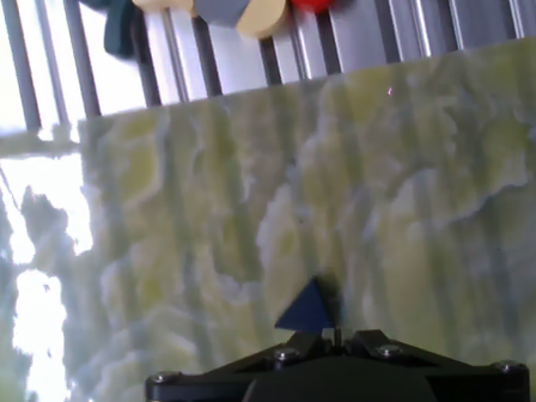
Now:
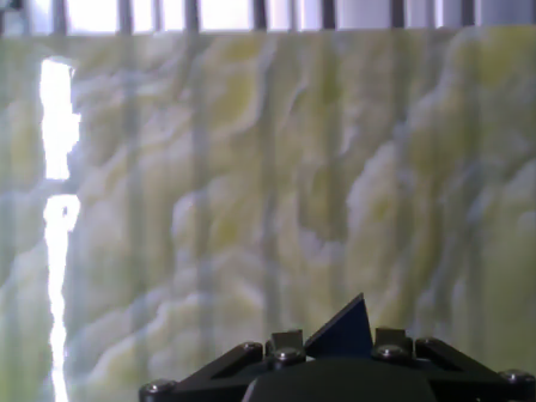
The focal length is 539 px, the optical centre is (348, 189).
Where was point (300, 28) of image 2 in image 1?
[189, 98]
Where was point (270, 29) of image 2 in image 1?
[163, 104]
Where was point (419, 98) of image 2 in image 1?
[303, 142]
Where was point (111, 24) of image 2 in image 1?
[22, 123]
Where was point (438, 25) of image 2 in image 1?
[308, 77]
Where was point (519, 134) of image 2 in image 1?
[394, 157]
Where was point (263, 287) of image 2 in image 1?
[193, 335]
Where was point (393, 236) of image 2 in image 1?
[302, 265]
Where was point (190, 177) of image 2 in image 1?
[111, 247]
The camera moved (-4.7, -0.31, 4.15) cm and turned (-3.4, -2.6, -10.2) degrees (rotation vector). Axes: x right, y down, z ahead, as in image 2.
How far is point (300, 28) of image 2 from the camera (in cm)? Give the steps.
Same point in image 1: (189, 98)
Lens distortion: small
Corrected for the turn = (189, 98) rotated by (3.4, 2.6, 10.2) degrees = (235, 41)
Shift in x = 235 - 300 = -65 px
Pixels from centre = 235 - 348 = -113 px
Depth = (focal length × move right - pixels from centre × move ahead) / shift = (539 × (-4.7) - (-113) × 4.15) / (-65) = (-2533.3 - (-468.95)) / (-65) = -2064.35 / (-65) = 31.8 cm
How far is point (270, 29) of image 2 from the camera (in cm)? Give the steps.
Same point in image 1: (163, 104)
Lens distortion: small
Corrected for the turn = (163, 104) rotated by (3.4, 2.6, 10.2) degrees = (208, 43)
Shift in x = 208 - 270 = -62 px
Pixels from centre = 208 - 348 = -140 px
Depth = (focal length × move right - pixels from centre × move ahead) / shift = (539 × (-4.7) - (-140) × 4.15) / (-62) = (-2533.3 - (-581)) / (-62) = -1952.3 / (-62) = 31.5 cm
